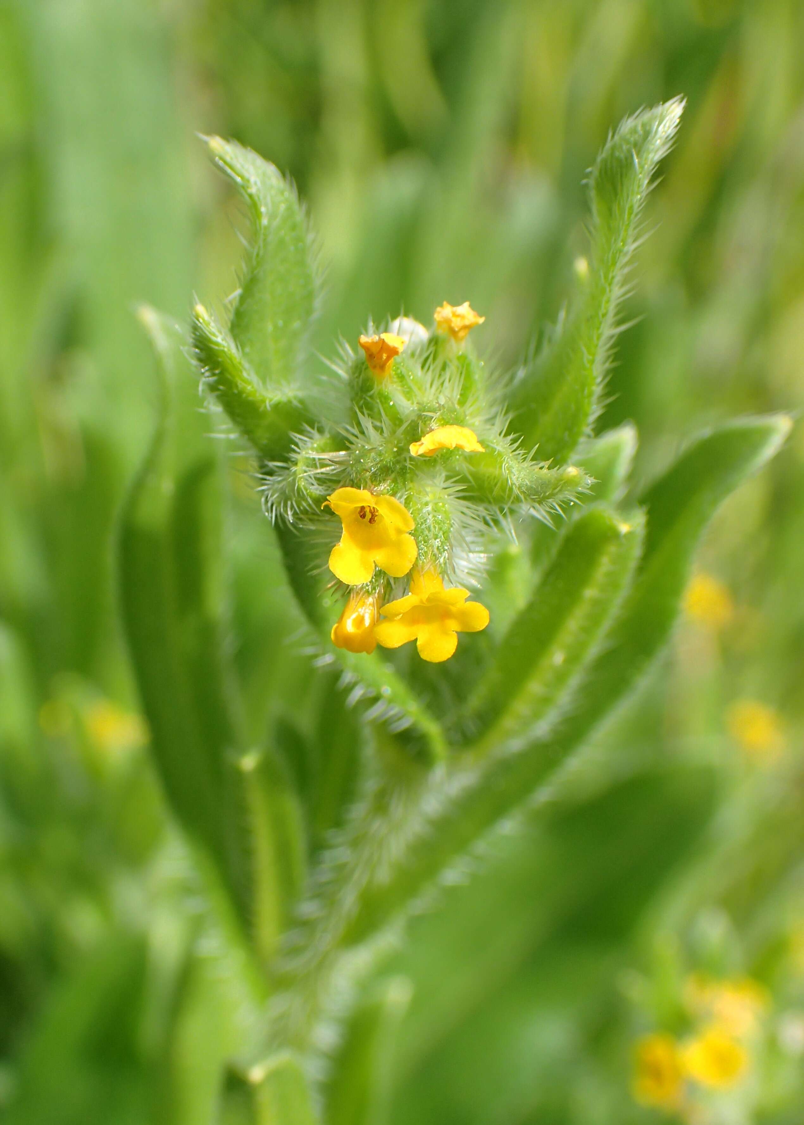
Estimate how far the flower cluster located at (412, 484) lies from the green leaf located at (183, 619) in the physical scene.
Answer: 2.6 centimeters
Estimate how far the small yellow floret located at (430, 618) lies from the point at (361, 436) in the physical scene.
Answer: 0.9 centimeters
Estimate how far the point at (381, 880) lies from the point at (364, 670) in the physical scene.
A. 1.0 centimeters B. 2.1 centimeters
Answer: B. 2.1 centimeters
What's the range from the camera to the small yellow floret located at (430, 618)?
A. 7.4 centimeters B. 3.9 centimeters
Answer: A. 7.4 centimeters
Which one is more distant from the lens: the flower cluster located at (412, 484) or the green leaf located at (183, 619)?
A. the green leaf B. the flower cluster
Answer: A. the green leaf
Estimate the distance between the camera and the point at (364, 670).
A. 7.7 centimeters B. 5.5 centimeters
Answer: A. 7.7 centimeters
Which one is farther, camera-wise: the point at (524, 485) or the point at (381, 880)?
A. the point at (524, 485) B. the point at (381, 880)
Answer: B. the point at (381, 880)
